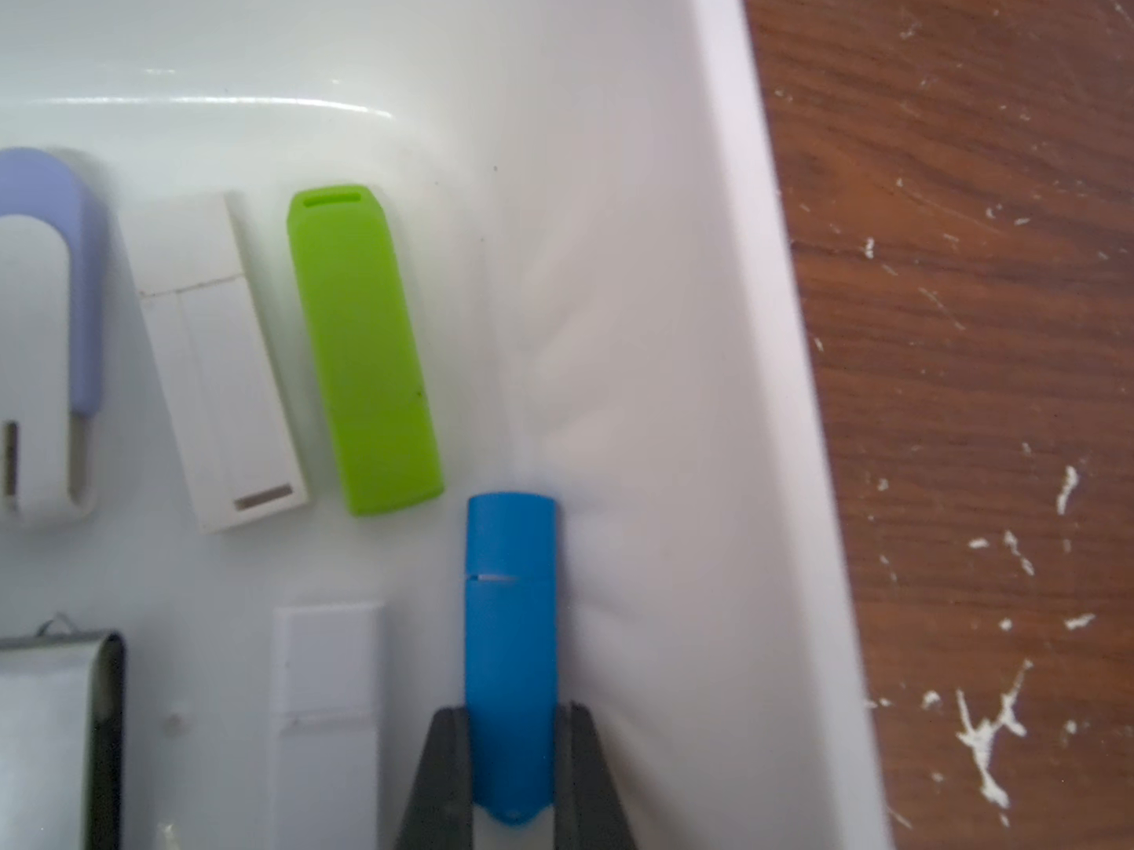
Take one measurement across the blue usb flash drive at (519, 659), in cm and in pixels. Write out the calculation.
Actual size ≈ 1.5 cm
Edge pixels: (466, 659), (557, 659)
Apparent size = 557 − 466 = 91 px
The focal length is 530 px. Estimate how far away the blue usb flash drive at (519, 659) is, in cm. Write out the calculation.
Depth = focal length × actual size ÷ apparent size = 530 × 1.5 ÷ 91 = 8.7 cm
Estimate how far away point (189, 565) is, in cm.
9.3
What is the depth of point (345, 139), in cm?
10.6
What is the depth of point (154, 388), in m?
0.095
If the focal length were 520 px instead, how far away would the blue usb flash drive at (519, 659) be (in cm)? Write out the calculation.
Depth = focal length × actual size ÷ apparent size = 520 × 1.5 ÷ 91 = 8.6 cm
